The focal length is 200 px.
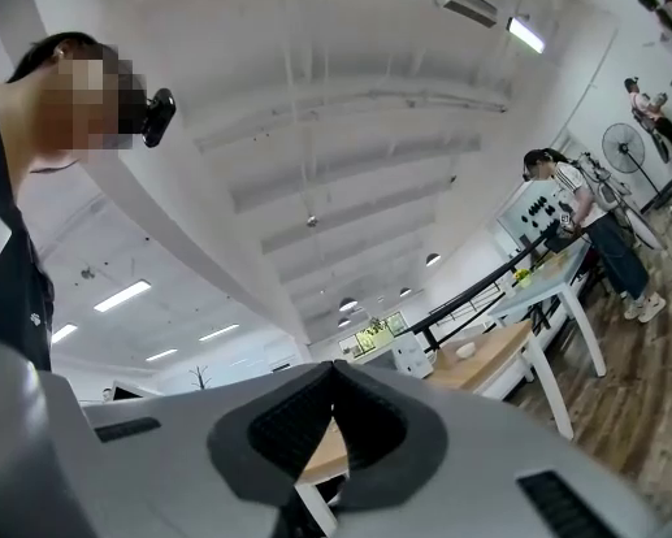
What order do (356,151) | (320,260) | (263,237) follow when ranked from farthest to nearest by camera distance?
(320,260), (263,237), (356,151)

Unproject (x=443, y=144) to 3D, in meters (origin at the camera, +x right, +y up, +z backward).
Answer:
(2.344, 2.684, -3.501)

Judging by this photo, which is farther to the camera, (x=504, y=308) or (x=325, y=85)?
(x=325, y=85)

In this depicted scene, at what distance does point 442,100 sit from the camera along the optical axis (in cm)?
226.7

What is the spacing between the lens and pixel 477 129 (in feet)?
10.964

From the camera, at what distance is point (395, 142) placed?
3069mm

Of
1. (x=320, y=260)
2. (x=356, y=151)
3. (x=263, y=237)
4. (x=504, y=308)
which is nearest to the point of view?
(x=504, y=308)

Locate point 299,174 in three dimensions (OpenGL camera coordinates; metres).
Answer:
(-0.578, 1.499, -2.897)

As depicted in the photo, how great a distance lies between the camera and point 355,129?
8.421ft

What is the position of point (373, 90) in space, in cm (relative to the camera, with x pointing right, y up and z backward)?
(47.3, 222.0, -189.9)

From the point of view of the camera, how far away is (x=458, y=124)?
307.3cm

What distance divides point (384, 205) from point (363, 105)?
105.70 inches

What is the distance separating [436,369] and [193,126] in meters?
2.855

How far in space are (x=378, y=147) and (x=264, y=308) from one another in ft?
10.802

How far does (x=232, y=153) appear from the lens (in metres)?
2.070

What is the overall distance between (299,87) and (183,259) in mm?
2036

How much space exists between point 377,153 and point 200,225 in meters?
3.061

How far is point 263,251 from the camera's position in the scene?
4013mm

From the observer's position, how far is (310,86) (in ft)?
5.339

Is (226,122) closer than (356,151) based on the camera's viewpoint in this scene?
Yes

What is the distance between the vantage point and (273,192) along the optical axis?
2889 mm

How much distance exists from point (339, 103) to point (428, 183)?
360.8 centimetres

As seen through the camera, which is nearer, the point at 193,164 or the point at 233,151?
the point at 193,164
